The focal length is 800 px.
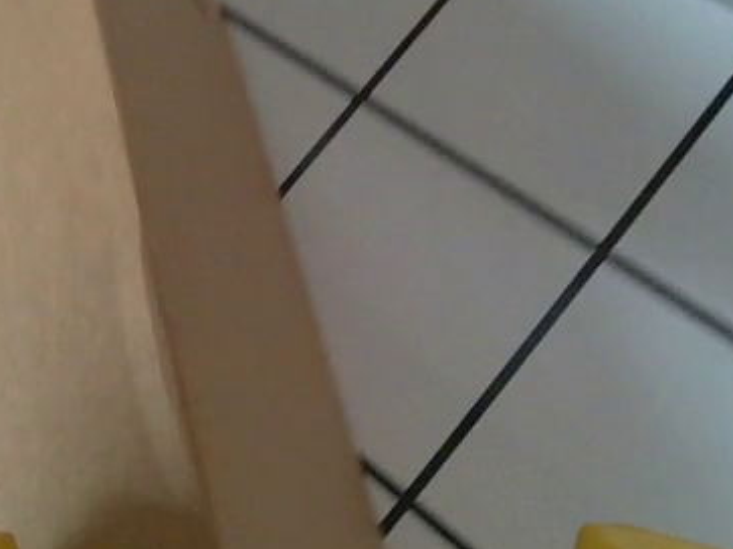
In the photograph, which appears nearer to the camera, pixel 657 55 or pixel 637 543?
pixel 637 543

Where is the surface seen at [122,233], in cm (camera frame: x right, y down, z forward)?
(-3.4, -0.6, 10.9)

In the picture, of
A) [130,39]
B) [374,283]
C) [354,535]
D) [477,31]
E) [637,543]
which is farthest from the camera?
[477,31]

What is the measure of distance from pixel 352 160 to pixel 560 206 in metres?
0.072

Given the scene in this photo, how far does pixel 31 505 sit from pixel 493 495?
0.170 m

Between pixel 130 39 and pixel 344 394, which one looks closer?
pixel 130 39

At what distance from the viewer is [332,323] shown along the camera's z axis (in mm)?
266

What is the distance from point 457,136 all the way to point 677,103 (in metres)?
0.072

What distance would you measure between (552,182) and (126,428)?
20.0 centimetres

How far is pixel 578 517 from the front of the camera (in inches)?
9.44

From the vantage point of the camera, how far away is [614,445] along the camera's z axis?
0.245 meters

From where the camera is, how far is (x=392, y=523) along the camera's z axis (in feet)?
0.805

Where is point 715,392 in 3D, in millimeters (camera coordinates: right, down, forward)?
(102, 35, 246)

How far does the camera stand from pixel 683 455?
242 mm

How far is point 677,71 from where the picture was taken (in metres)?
0.278

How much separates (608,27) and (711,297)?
100 mm

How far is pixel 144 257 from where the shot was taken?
0.355ft

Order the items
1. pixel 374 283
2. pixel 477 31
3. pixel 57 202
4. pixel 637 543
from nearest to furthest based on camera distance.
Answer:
1. pixel 637 543
2. pixel 57 202
3. pixel 374 283
4. pixel 477 31

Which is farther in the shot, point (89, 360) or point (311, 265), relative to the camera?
point (311, 265)

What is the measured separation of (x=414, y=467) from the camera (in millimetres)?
250

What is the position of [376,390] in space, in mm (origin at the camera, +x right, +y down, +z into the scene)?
(3, 37, 258)

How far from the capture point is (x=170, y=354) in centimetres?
10.5

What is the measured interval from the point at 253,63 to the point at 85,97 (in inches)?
7.57
